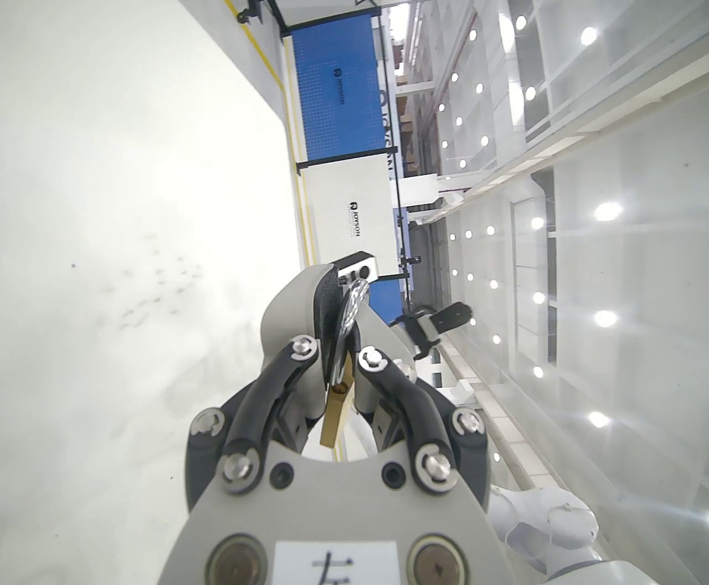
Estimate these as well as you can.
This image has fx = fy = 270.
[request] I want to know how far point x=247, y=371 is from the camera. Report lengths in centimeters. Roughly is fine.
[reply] around 37 cm
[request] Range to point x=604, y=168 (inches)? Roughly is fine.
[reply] around 131 in
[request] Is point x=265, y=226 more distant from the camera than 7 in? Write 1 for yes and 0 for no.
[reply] 1
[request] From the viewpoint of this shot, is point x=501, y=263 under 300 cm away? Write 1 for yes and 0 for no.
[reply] 0
